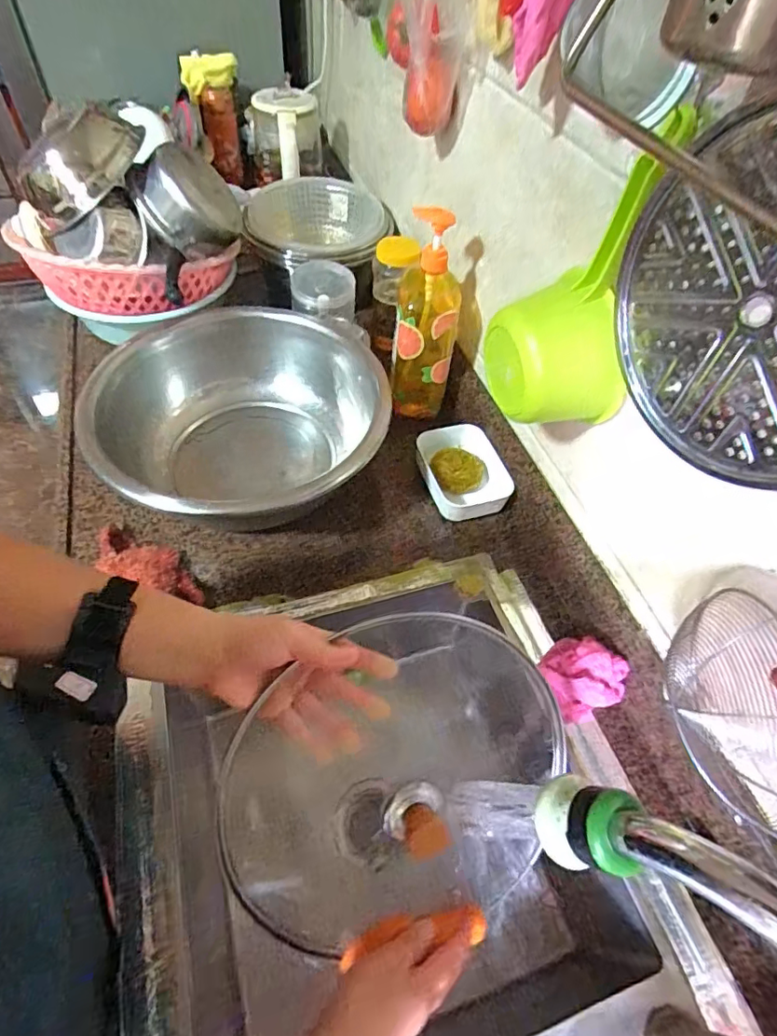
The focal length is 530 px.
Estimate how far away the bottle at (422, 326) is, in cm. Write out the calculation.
Opposite edges: (439, 207), (417, 420)
Actual span ≈ 31.1 cm
Apparent span = √((439 - 417)² + (420 - 207)²) = 214 px
Distance from the camera = focal length × actual span / apparent span = 530 × 31.1 / 214 = 77.0 cm
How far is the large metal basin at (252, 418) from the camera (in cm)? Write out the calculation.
Opposite edges: (73, 420), (390, 418)
Actual span ≈ 43.8 cm
Apparent span = √((390 - 73)² + (420 - 418)²) = 317 px
Distance from the camera = focal length × actual span / apparent span = 530 × 43.8 / 317 = 73.2 cm
